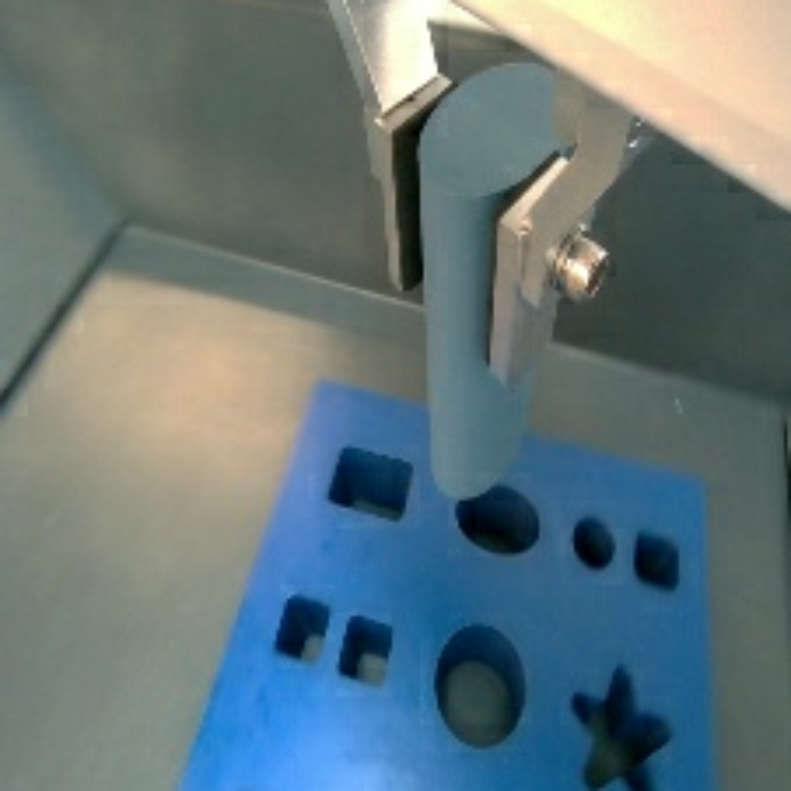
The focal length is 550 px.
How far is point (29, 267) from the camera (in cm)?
39.6
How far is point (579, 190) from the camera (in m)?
0.101
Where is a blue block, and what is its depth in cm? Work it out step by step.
Pixel: (575, 586)
Opposite edges: (236, 624), (705, 624)
Apparent size = 705 - 236 = 469 px
True size ~ 23.2 cm
Depth = focal length * true size / apparent size = 550 * 23.2 / 469 = 27.2 cm
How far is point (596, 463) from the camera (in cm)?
30.9
